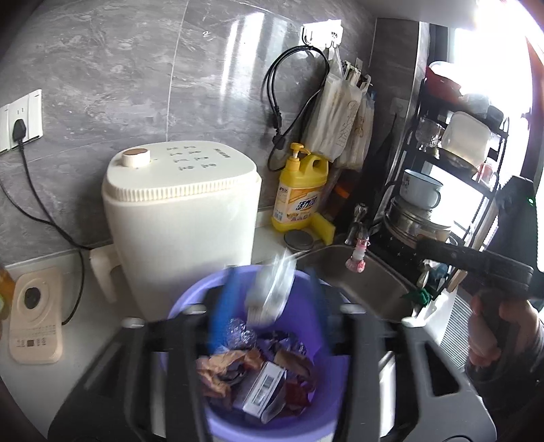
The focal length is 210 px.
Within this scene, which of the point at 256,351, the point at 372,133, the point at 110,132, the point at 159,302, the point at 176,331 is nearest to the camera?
the point at 176,331

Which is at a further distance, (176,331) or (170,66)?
(170,66)

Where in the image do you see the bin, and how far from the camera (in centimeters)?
(306, 317), 24.1 centimeters

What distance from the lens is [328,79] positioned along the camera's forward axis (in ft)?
1.358

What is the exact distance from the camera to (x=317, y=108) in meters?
0.451

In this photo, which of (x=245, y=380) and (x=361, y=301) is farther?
(x=361, y=301)

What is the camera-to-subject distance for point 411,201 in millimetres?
509

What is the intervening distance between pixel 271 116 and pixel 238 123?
0.278ft

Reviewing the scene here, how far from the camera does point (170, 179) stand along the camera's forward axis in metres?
0.185

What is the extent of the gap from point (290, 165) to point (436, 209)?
452 millimetres

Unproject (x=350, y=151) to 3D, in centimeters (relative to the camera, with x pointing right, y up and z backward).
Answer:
(22.4, 18.9, -54.1)

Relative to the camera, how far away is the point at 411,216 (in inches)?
18.44

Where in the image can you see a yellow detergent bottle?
[301,193]

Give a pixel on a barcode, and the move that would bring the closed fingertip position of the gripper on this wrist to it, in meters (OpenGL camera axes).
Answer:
(263, 388), offset (-0.007, -0.133, -0.026)

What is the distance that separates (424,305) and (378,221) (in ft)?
1.021

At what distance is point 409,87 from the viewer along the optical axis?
1.436ft

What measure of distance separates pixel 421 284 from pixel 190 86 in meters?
0.663

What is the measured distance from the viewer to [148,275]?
0.669ft

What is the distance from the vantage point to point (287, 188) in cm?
50.2

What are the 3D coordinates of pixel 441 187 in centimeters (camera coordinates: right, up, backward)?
(49.2, 8.8, -44.8)

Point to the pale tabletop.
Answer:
(91, 326)
